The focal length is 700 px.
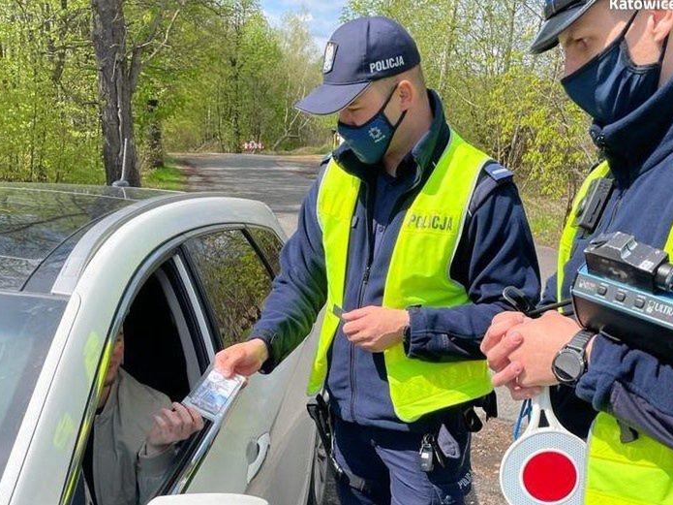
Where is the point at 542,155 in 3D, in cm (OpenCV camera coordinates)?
(329, -155, 1113)

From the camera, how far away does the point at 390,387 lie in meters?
2.05

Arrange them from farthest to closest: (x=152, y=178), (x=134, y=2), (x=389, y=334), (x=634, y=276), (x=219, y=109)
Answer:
(x=219, y=109), (x=152, y=178), (x=134, y=2), (x=389, y=334), (x=634, y=276)

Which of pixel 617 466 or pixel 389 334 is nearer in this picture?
pixel 617 466

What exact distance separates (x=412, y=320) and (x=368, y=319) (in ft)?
0.41

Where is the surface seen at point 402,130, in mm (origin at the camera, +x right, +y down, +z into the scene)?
(199, -369, 2109)

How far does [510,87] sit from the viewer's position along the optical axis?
1203 centimetres

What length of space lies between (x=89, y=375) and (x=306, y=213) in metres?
1.05

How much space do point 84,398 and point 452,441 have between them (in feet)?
3.51

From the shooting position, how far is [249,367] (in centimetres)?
207

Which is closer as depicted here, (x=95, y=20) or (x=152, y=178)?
(x=95, y=20)

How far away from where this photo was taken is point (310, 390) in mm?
2354

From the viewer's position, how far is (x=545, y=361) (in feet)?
4.34

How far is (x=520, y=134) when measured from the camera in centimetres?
1304

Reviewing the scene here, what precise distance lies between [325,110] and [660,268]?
3.84 ft

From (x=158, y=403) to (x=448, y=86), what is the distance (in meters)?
15.9

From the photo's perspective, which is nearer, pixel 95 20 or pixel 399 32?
pixel 399 32

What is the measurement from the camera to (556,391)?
1.56 m

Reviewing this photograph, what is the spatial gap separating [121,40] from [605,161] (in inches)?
473

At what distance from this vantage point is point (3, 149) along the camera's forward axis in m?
10.3

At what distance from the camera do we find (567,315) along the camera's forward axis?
1.55 m

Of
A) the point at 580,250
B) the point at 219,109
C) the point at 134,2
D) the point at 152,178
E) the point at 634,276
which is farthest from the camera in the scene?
the point at 219,109

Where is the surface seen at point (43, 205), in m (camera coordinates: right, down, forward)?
(-0.95, -0.15, 2.26)
